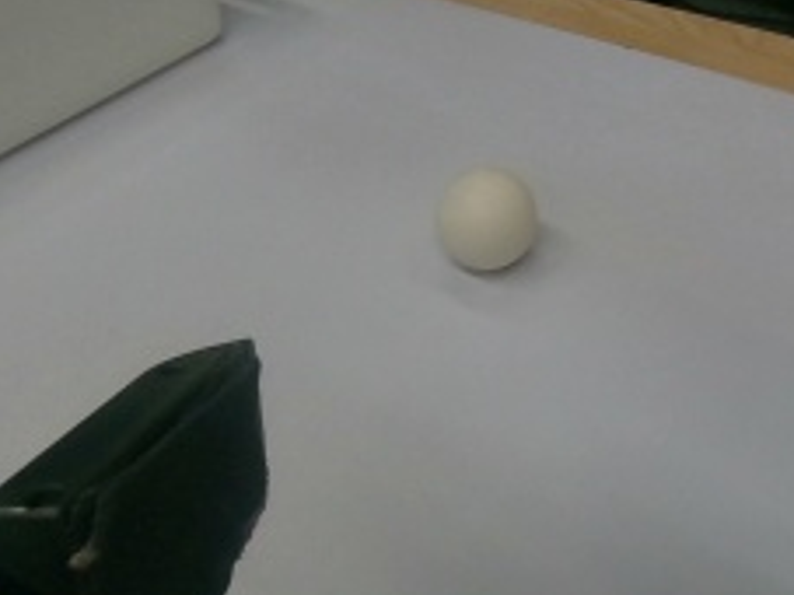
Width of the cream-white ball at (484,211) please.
4 cm.
